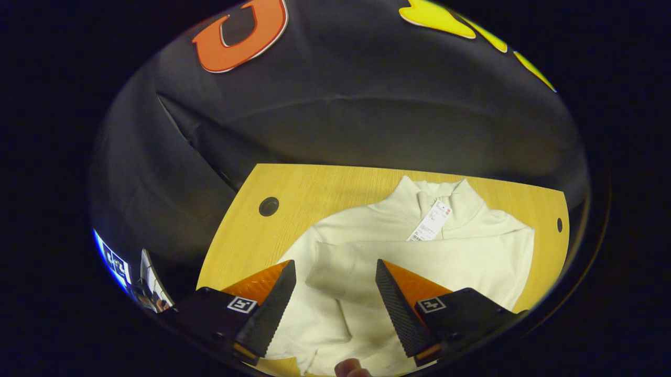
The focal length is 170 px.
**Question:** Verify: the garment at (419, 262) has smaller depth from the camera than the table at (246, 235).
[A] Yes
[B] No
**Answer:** A

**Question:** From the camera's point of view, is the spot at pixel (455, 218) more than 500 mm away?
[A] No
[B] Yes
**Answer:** A

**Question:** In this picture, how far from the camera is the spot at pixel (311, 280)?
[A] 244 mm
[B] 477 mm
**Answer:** A

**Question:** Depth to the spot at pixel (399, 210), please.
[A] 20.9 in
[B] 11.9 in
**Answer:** B

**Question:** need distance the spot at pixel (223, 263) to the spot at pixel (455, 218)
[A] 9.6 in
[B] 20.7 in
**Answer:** B

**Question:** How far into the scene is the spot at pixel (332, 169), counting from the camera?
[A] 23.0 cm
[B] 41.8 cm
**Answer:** B

